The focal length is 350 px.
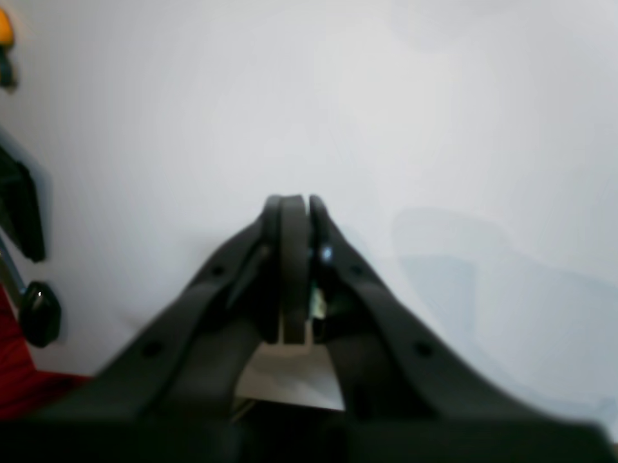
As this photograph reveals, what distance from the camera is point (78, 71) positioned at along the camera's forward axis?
0.284 metres

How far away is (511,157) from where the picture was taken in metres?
0.142

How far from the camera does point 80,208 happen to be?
0.323 metres

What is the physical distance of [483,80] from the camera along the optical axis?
5.56 inches

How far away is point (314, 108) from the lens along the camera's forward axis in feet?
0.615

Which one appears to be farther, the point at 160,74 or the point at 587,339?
the point at 160,74

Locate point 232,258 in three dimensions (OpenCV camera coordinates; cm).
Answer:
(-2.0, 0.7, 9.0)

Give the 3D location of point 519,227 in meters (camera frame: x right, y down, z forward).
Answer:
(0.085, -0.001, 0.146)

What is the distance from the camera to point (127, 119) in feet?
0.868

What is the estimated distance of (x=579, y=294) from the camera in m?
0.140

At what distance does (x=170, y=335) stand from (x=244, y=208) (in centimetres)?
16.3

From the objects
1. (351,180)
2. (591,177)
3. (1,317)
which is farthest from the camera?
(1,317)

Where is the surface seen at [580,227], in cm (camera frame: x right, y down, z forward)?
(10.1, -0.2, 13.4)

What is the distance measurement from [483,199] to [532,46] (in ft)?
0.190

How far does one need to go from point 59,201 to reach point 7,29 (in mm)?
171

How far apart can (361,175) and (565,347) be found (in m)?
0.114

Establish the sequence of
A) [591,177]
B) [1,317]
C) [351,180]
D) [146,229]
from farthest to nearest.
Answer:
1. [1,317]
2. [146,229]
3. [351,180]
4. [591,177]

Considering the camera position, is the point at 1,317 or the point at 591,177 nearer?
the point at 591,177

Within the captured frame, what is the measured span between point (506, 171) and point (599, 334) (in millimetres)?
72

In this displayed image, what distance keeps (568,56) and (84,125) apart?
0.334 m

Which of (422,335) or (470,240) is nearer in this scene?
(422,335)

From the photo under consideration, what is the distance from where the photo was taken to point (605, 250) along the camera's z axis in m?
0.132

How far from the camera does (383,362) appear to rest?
0.068 metres
